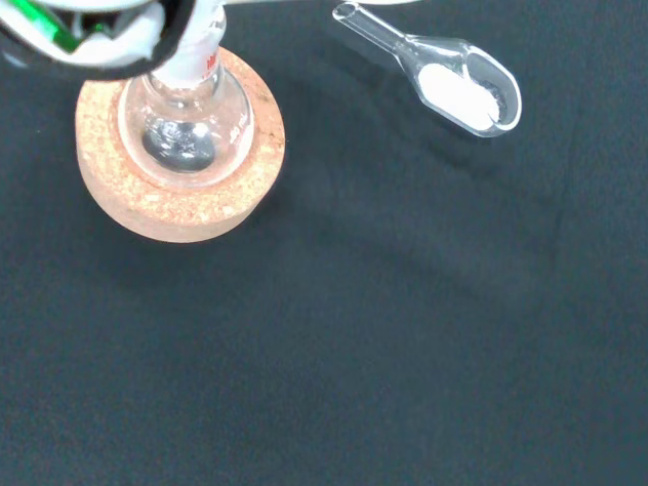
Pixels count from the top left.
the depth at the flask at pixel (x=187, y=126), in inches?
about 9.0 in

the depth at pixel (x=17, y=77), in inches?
about 10.0 in

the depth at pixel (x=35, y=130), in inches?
about 9.9 in

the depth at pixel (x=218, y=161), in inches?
about 9.6 in

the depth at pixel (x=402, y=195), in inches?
about 12.0 in

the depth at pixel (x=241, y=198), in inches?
about 9.6 in

